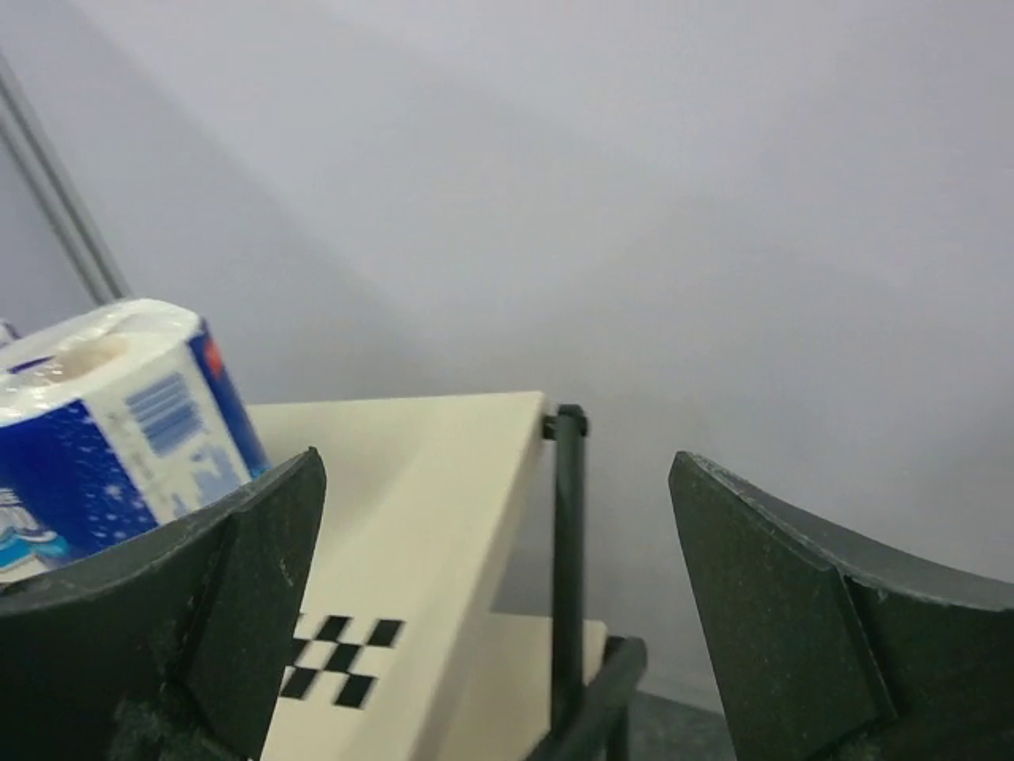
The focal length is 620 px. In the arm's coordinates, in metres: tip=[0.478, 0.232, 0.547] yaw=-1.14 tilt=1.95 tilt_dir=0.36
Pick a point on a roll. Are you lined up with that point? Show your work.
Roll: at (129, 432)
Where the gripper would land if it went straight down: (558, 717)
Gap right in the image ≈ -0.147 m
Gap up in the image ≈ 0.078 m
Image right, in the arm's axes = (cos(yaw), sin(yaw)) = (cos(-1.14), sin(-1.14)) = (0.418, -0.909)
Image up, in the arm's axes = (-sin(yaw), cos(yaw)) = (0.909, 0.418)
Move = gap right × image right + gap up × image up = -0.147 × (0.418, -0.909) + 0.078 × (0.909, 0.418) = (0.009, 0.166) m
New position = tip + move = (0.478, 0.232) + (0.009, 0.166) = (0.487, 0.398) m
Length of the move = √(0.009² + 0.166²) = 0.166 m
Lined up (within 0.02 m)? 0.166 ≥ 0.02, so no
